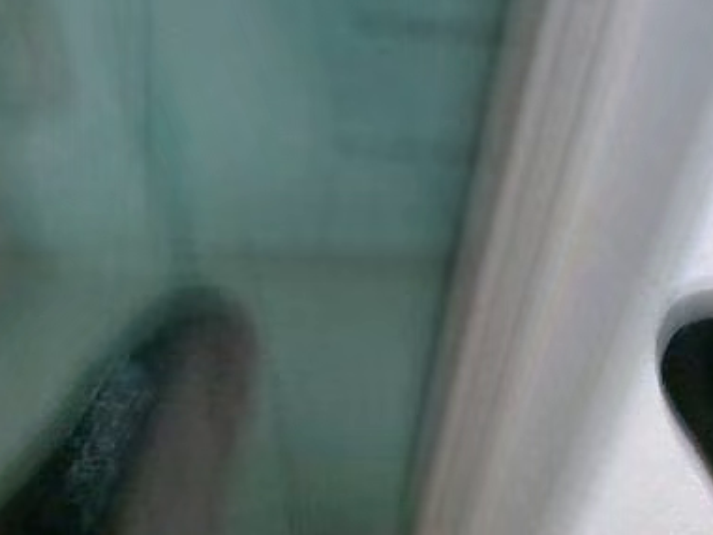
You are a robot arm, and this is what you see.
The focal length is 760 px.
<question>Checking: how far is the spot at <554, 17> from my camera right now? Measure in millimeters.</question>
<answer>495 mm</answer>
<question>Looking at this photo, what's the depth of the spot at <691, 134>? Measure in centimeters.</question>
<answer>46.5 cm</answer>
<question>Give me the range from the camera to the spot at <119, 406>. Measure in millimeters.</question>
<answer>72 mm</answer>
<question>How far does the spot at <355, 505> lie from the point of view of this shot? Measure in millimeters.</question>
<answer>849 mm</answer>
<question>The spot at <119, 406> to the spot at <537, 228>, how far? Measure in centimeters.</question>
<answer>56.4 cm</answer>
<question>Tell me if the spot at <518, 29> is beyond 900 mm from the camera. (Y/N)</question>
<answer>N</answer>
